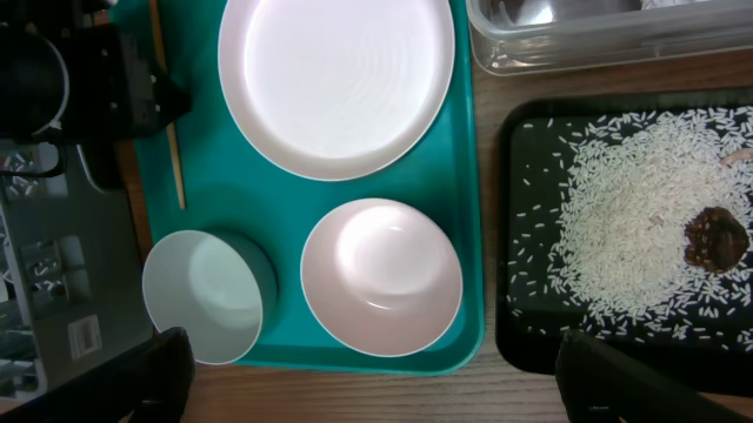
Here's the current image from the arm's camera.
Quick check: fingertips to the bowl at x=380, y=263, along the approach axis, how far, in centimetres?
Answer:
19.2
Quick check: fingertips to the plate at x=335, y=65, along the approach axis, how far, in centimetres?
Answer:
24.7
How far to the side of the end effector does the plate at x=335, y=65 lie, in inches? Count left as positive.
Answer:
1.2
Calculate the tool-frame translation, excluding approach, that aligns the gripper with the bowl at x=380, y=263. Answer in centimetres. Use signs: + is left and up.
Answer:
[-0.5, -9.7]
